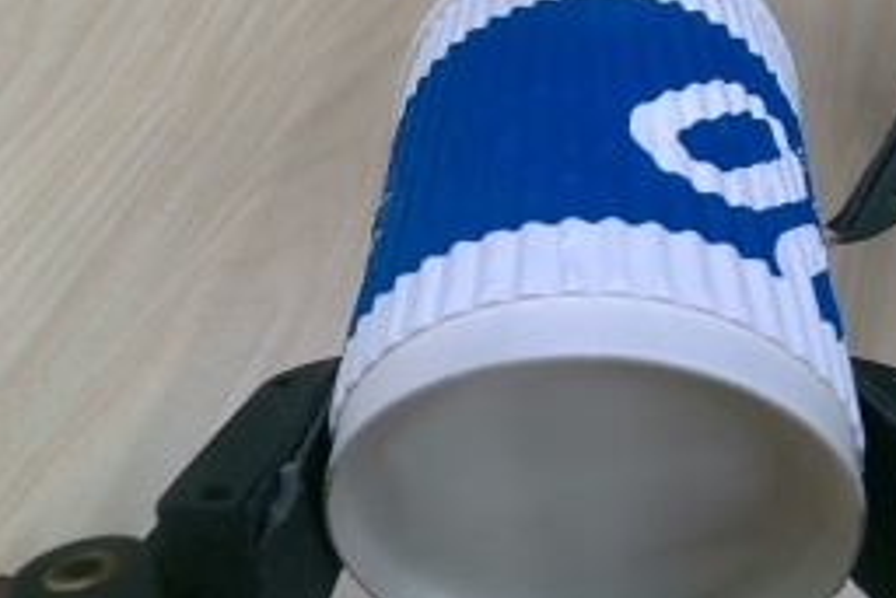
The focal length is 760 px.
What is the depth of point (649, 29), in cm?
8.8
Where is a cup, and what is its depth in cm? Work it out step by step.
Position in the image: (600, 494)
Edge pixels: (358, 305), (834, 305)
Apparent span = 834 − 358 = 476 px
Real span ≈ 4.9 cm
Distance from the camera = focal length × real span ÷ apparent span = 760 × 4.9 ÷ 476 = 7.8 cm
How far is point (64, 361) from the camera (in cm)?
21.3
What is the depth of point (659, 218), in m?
0.072
